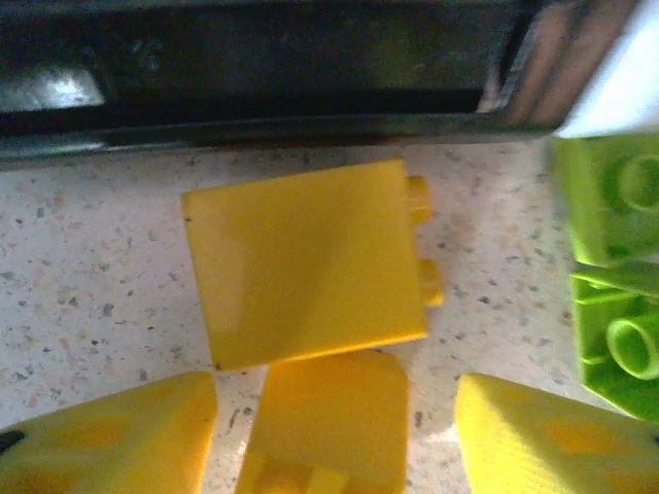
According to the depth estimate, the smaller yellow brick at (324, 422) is 0.077 m from the camera.
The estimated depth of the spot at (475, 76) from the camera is 0.062 m.
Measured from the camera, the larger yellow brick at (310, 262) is 0.068 m away.
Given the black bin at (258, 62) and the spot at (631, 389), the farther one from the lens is the spot at (631, 389).
